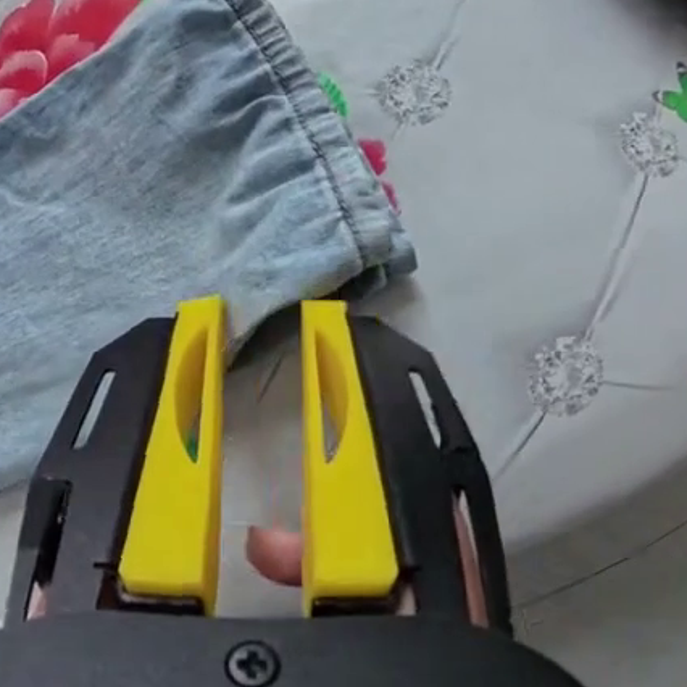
Which has the lower depth value, the point at (436, 86) or the point at (376, 570)?
point at (376, 570)
how far is the point at (376, 570) from the point at (436, 86) in real life
Answer in centimeters. Just the number.
22.1
What distance is the point at (395, 116) from the camera at (centimeters)? Just the number.
21.1
If you stretched a string from the point at (487, 245) straight to the point at (502, 313), how long would it be (centimeters)? Just the number.
3.2
How far apart are the point at (431, 220) and the point at (129, 0) in real space, point to point (centimeters)? Just the number.
24.7
Along the viewing direction, how far away is the point at (431, 220) (centimeters)? Just the number.
20.9
Please tell me the depth of the point at (487, 245) as seen from the camera. Answer in centimeters. Just the number.
20.7
At what distance from the camera does the point at (502, 313) appear (centimeters)? Just the number.
20.6
